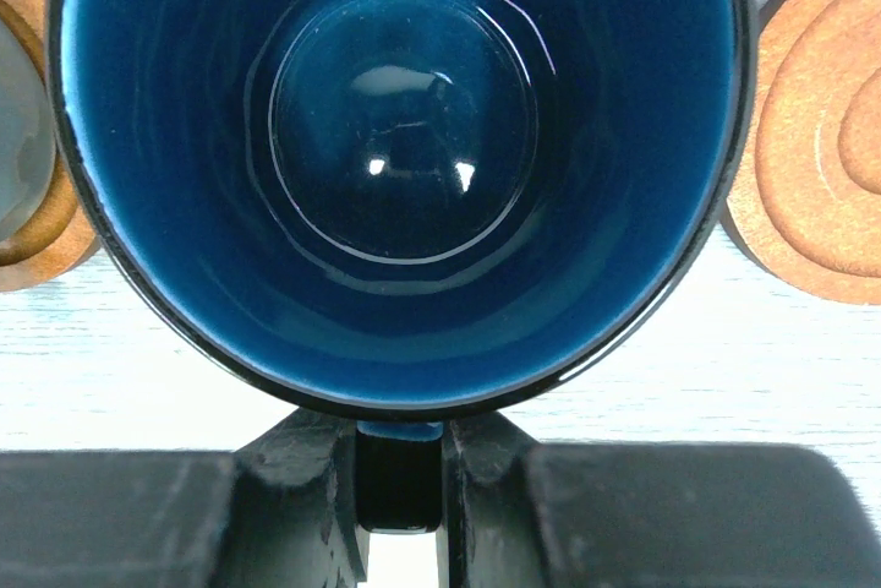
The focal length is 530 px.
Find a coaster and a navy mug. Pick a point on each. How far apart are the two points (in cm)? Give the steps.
Coaster: pixel (836, 186), depth ≈ 15.7 cm
Navy mug: pixel (403, 184), depth ≈ 14.6 cm
Difference across the image ≈ 13.0 cm
Depth difference = 15.7 - 14.6 = 1.1 cm
Straight-line distance = √(difference across the image² + depth difference²) = √(13.0² + 1.1²) = 13.0 cm
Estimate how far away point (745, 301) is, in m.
0.179
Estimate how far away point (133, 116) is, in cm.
8.6
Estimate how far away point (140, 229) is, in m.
0.080
